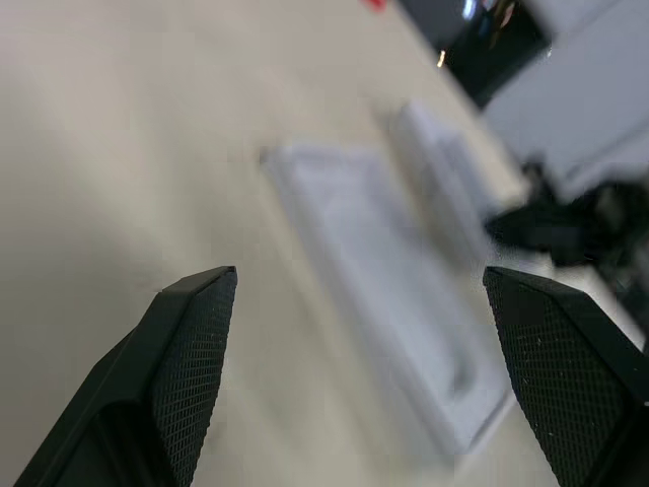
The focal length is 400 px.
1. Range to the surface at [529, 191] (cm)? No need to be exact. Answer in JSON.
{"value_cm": 27}
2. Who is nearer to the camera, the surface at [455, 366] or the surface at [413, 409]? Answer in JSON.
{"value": "surface at [413, 409]"}
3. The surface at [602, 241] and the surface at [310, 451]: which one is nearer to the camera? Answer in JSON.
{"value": "surface at [310, 451]"}
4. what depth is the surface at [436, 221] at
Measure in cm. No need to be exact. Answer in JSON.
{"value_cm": 34}
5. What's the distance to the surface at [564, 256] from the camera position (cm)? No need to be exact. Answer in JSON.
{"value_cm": 23}
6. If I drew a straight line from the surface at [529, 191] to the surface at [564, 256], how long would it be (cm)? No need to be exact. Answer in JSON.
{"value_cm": 6}
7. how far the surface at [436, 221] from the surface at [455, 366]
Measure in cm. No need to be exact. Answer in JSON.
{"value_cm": 14}
